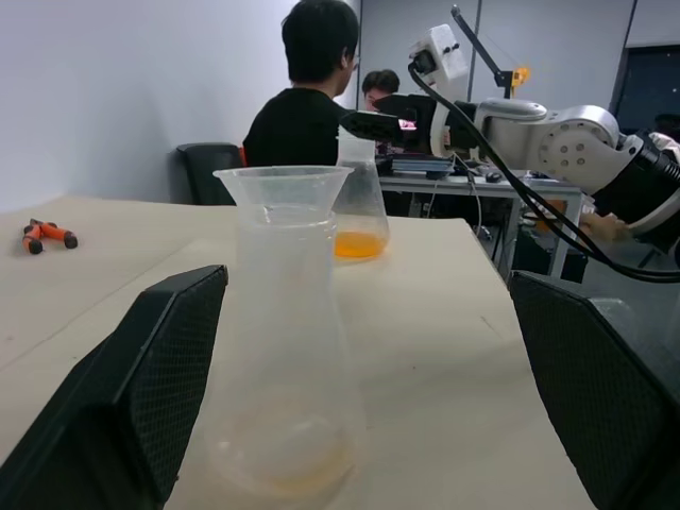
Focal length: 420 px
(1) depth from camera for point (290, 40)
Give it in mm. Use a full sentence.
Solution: Looking through the camera, point (290, 40) is about 965 millimeters away.
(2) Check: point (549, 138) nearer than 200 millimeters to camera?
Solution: no
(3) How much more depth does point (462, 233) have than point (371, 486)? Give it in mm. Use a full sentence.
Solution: Along the optical axis, point (462, 233) lies beyond point (371, 486) by 485 millimeters.
